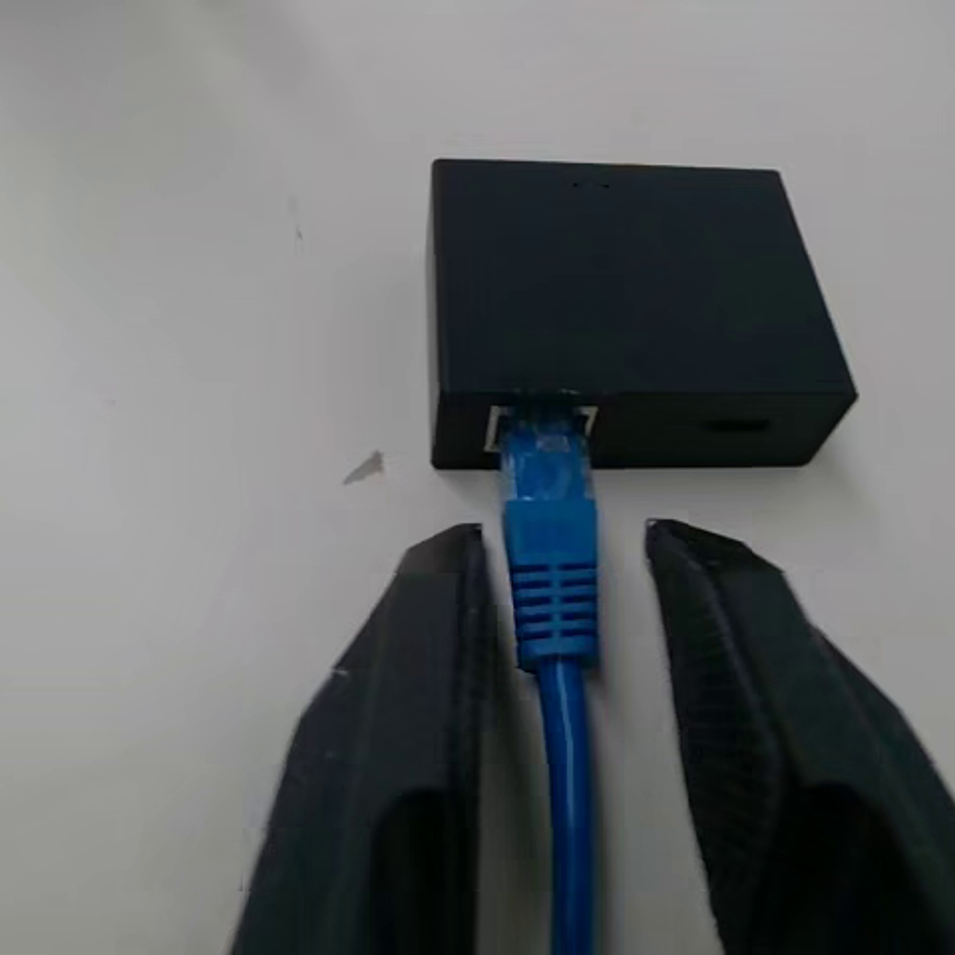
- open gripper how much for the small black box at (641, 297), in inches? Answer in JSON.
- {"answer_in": 2.3}
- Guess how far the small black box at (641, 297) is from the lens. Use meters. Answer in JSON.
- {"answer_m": 0.113}
